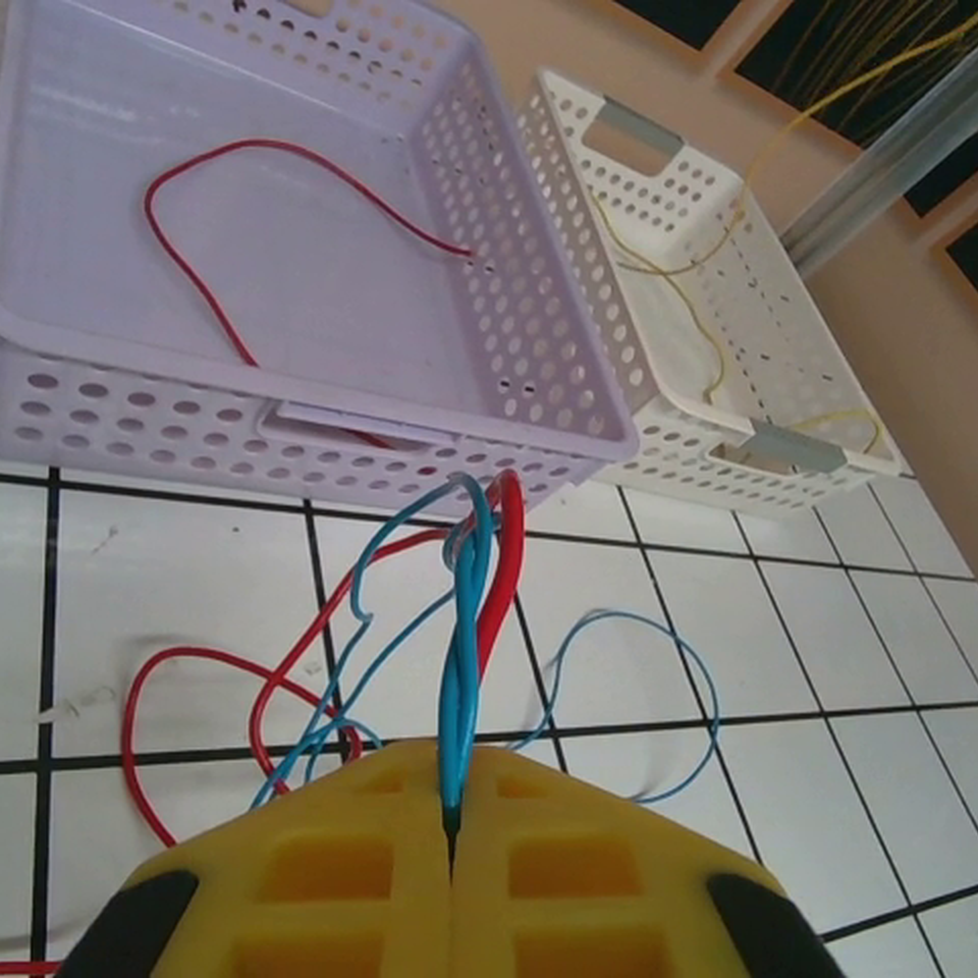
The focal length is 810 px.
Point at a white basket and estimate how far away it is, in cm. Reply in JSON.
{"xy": [728, 463], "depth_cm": 44.5}
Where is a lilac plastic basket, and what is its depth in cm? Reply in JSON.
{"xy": [469, 365], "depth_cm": 44.4}
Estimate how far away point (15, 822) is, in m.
0.226
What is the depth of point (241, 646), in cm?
29.2
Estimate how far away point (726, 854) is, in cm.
6.7
